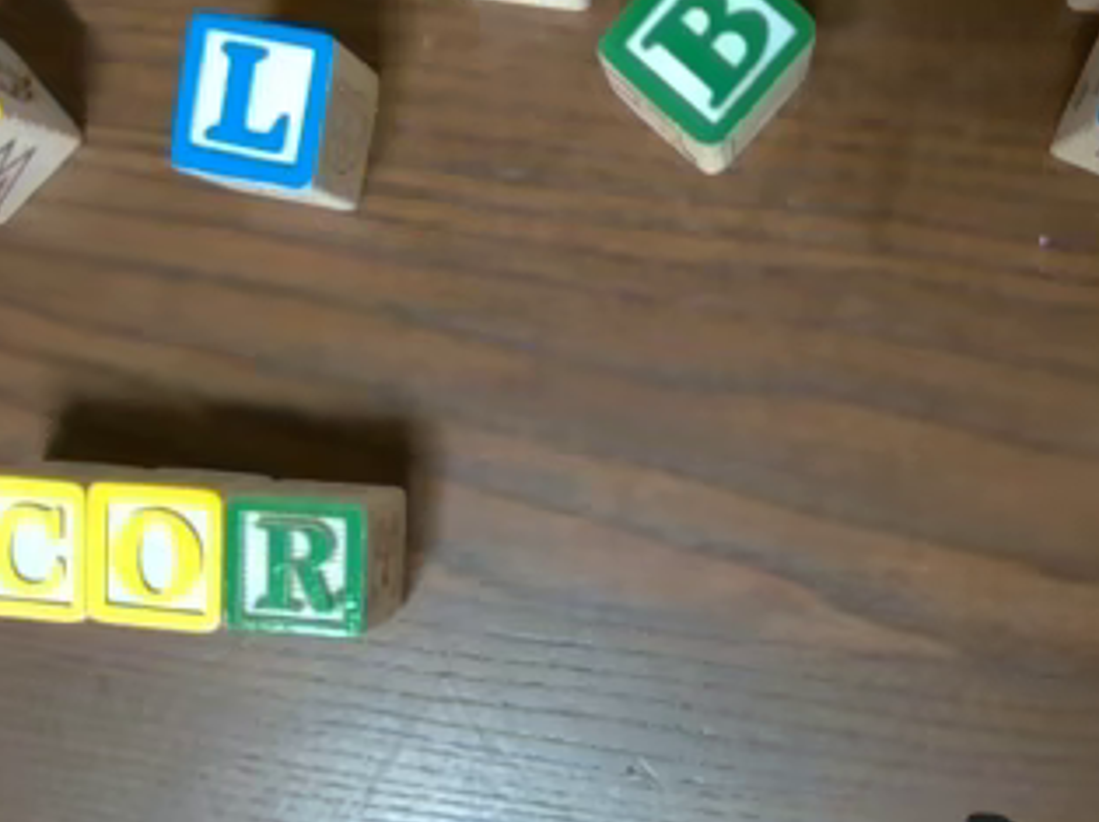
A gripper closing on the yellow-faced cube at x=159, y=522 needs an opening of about one inch.
